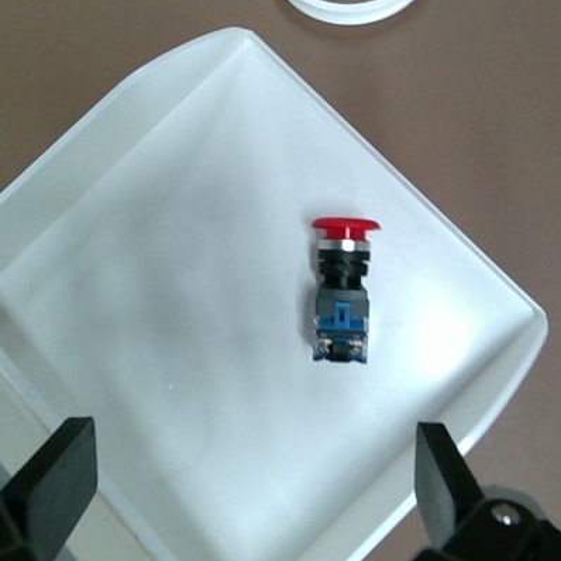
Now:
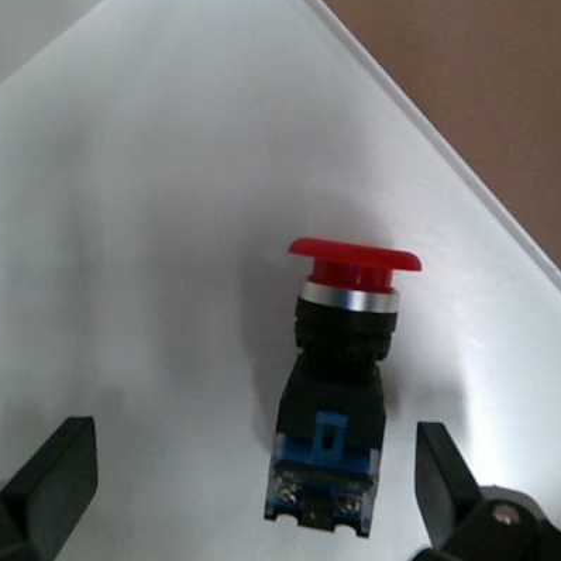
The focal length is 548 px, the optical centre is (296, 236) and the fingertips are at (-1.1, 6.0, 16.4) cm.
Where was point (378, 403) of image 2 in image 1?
[365, 296]
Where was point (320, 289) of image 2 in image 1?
[329, 242]
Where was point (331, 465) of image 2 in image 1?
[345, 328]
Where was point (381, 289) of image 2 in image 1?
[361, 239]
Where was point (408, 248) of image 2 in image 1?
[372, 219]
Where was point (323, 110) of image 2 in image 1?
[318, 150]
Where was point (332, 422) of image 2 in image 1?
[343, 307]
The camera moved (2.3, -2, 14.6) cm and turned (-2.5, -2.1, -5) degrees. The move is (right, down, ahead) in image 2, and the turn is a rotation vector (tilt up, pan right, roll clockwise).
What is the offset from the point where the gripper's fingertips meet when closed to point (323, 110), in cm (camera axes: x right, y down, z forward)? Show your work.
In image 1: (318, 150)
Lens distortion: small
Corrected for the turn = (318, 150) rotated by (2.5, 2.1, 5) degrees = (347, 128)
Disparity in x = 347 - 323 = 24 px
Pixels from centre = 347 - 296 = 51 px
Depth = (focal length * move right - pixels from centre * move ahead) / disparity = (548 * 2.3 - 51 * 14.6) / 24 = (1260.4 - 744.6) / 24 = 515.8 / 24 = 21.5 cm
Right of the camera = (x - centre x) * depth / focal length = (323 - 296) * 21.5 / 548 = 1.1 cm
Down from the camera = (y - centre y) * depth / focal length = (110 - 236) * 21.5 / 548 = -4.9 cm
Offset = (right, down, depth) - fingertips = (1.1, -4.9, 21.5) - (-1.1, 6.0, 16.4) = (2.2, -10.9, 5.1) cm
If I closed now, would that point be between the fingertips? no
